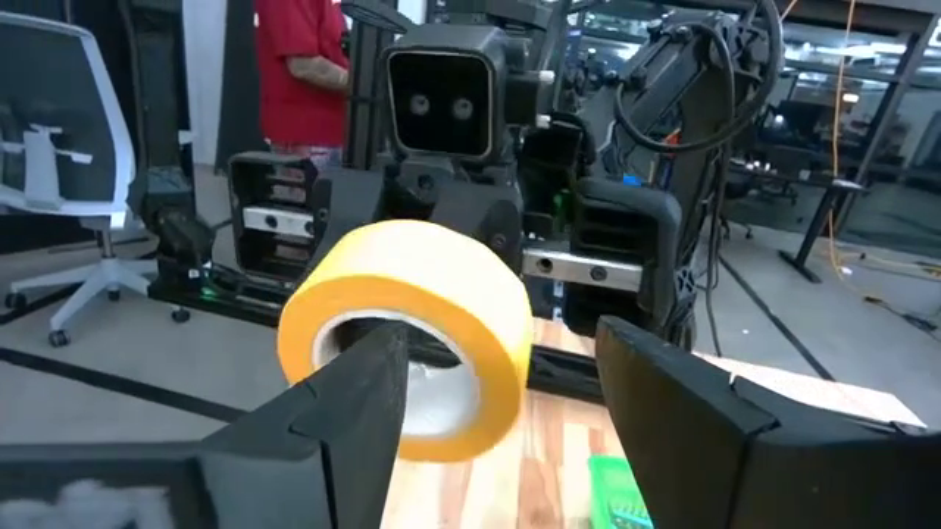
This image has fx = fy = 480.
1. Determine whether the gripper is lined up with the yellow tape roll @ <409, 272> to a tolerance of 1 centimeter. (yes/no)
no
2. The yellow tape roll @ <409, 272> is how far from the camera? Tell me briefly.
Maybe 10.4 centimeters.
